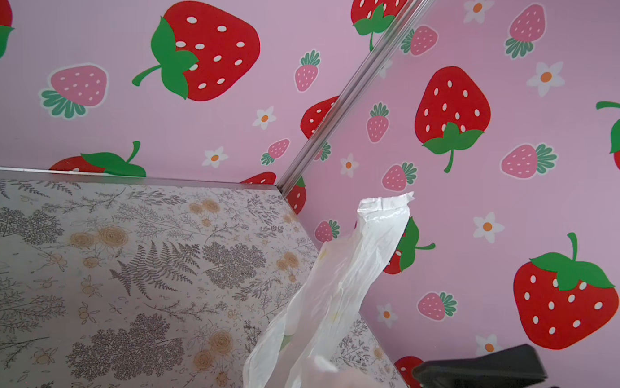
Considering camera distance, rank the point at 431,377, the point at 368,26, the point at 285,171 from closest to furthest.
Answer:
1. the point at 431,377
2. the point at 368,26
3. the point at 285,171

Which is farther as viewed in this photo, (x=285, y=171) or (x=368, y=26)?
(x=285, y=171)

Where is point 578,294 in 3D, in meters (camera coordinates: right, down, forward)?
(0.527, 0.183, 0.525)

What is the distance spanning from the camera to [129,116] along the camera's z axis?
57.5 cm

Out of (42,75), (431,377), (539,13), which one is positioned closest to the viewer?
(431,377)

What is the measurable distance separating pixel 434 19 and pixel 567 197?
47.7 cm

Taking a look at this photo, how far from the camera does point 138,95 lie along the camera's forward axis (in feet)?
1.830

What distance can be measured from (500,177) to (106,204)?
2.503ft

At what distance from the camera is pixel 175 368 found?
43.4cm

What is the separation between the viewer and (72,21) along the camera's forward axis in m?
0.447

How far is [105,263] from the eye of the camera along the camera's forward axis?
48.4 cm

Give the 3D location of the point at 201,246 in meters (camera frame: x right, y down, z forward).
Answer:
(-0.210, 0.099, 0.614)

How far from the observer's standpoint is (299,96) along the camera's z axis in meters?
0.768

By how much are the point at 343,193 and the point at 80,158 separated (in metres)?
0.575

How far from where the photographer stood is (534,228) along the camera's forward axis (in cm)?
57.3

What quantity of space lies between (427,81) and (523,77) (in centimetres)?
20.3

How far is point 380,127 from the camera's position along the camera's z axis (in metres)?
0.800

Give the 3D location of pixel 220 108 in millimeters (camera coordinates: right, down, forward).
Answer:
(-182, -164, 666)

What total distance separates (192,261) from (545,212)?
2.291 ft

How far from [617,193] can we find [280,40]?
2.271 ft

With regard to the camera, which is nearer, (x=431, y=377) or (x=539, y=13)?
(x=431, y=377)

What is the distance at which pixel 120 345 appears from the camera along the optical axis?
0.418 m
